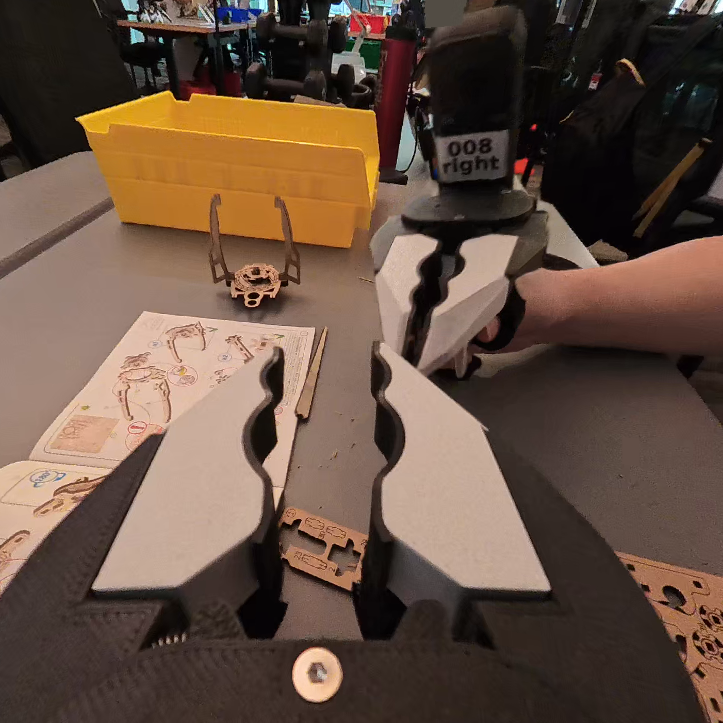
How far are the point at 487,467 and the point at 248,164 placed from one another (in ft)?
1.349

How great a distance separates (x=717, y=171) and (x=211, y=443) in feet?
2.680

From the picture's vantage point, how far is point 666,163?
4.487ft

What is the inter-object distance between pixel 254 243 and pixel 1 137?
3.883m

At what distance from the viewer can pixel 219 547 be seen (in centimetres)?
6.6

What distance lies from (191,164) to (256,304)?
184 mm

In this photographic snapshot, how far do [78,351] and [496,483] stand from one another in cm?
30.9

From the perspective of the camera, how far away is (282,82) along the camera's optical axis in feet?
3.097

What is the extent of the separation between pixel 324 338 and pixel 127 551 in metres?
0.266

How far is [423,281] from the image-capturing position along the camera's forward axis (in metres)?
0.198

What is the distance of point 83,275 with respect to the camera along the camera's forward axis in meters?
0.367

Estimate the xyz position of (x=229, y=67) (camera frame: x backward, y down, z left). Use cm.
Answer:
(-442.1, -302.8, 140.0)

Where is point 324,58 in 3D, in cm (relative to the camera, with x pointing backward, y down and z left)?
(-97.8, -67.6, 9.1)

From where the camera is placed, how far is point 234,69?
4.575 m

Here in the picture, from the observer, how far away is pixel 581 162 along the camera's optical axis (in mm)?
1395

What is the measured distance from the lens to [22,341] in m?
0.286

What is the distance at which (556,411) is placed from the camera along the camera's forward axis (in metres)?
0.296

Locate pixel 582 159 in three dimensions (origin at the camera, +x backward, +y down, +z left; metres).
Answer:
(-1.390, -0.616, -0.674)
